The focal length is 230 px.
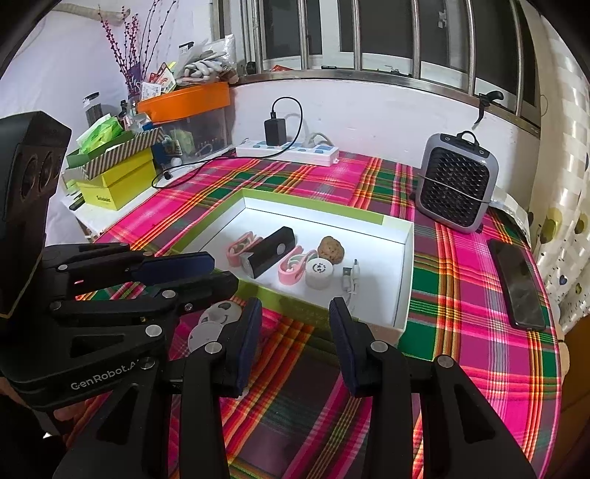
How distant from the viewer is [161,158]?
55.7 cm

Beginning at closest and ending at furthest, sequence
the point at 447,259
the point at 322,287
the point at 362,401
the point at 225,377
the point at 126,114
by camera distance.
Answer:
the point at 225,377
the point at 362,401
the point at 322,287
the point at 447,259
the point at 126,114

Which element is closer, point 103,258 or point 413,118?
point 103,258

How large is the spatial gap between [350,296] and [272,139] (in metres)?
0.439

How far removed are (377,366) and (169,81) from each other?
668 millimetres

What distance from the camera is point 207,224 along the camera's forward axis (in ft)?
0.900

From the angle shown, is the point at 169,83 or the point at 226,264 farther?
the point at 169,83

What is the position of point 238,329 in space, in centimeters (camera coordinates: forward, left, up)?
(9.1, 2.4, -3.6)

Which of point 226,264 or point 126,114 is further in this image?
point 126,114

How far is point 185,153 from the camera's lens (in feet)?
1.765

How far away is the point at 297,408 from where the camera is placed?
13.9 cm

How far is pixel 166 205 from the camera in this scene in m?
0.380

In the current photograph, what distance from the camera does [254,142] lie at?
55.9cm

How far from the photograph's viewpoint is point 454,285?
0.211 metres

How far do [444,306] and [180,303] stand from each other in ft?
0.775

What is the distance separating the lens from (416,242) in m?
0.271

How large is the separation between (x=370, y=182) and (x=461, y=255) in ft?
0.735

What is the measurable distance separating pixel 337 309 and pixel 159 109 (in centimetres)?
64.6

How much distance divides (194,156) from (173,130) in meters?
0.102

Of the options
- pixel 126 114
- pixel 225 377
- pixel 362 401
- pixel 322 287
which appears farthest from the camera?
pixel 126 114

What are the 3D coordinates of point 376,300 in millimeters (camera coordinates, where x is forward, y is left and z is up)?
(208, -81, -52)

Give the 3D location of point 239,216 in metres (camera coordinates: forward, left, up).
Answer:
(0.327, 0.081, 0.045)

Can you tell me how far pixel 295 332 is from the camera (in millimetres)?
190
